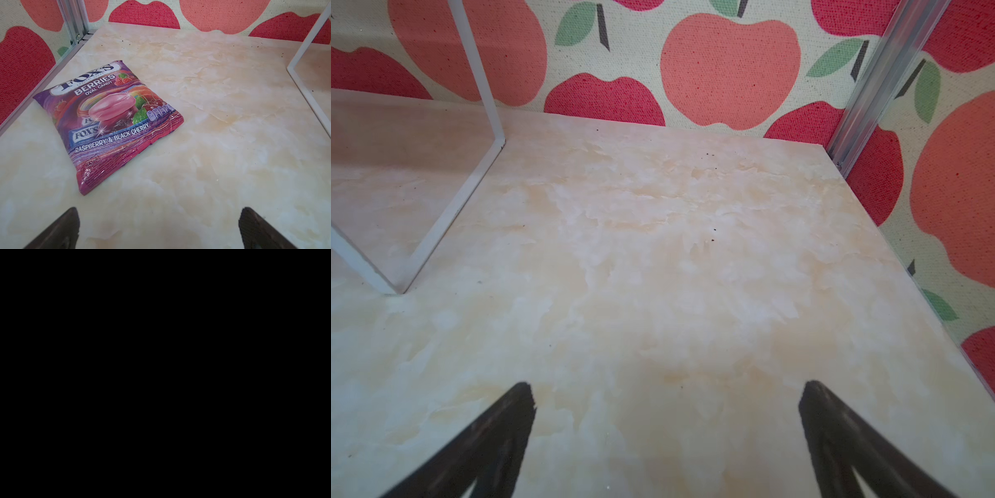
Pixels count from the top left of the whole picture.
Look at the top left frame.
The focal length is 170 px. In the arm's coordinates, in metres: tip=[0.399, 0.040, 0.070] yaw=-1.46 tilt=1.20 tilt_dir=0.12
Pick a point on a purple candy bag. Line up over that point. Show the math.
Purple candy bag: pixel (110, 118)
Where the gripper would land: (159, 237)
Offset right in the image ≈ -0.052 m
Offset up in the image ≈ 0.095 m
Image right, in the arm's axes = (cos(yaw), sin(yaw)) = (cos(-1.46), sin(-1.46)) = (0.111, -0.994)
Image up, in the arm's axes = (-sin(yaw), cos(yaw)) = (0.994, 0.111)
Move = offset right * image right + offset up * image up = -0.052 * (0.111, -0.994) + 0.095 * (0.994, 0.111) = (0.089, 0.062) m
Target = tip + move = (0.399, 0.040) + (0.089, 0.062) = (0.488, 0.102) m
Length of the move = sqrt(0.089^2 + 0.062^2) = 0.108 m
Lined up before moving (within 0.02 m)? 0.108 >= 0.02, so no
